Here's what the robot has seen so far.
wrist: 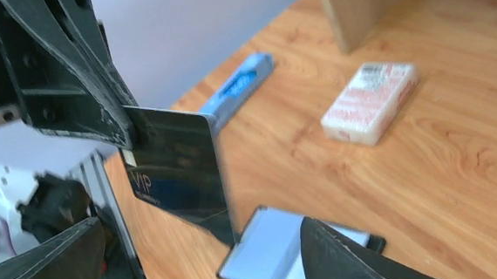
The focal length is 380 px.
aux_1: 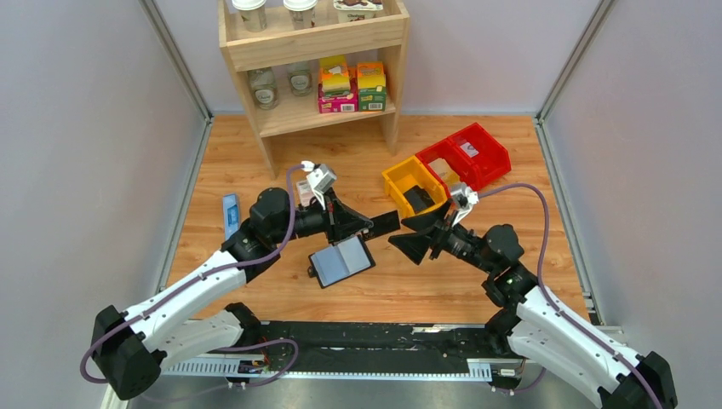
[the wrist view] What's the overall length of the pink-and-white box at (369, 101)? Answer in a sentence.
It comes to about 11.6 cm.
